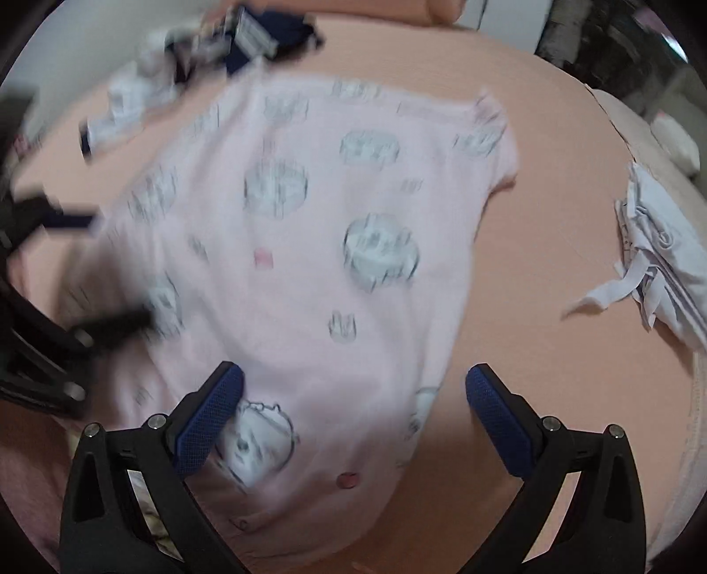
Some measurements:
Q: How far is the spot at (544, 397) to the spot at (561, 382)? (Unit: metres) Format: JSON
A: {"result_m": 0.021}
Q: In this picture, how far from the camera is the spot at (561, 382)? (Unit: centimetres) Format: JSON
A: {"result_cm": 14.6}
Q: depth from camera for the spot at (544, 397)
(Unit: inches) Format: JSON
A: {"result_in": 5.6}
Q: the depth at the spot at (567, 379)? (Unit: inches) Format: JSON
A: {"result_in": 5.8}
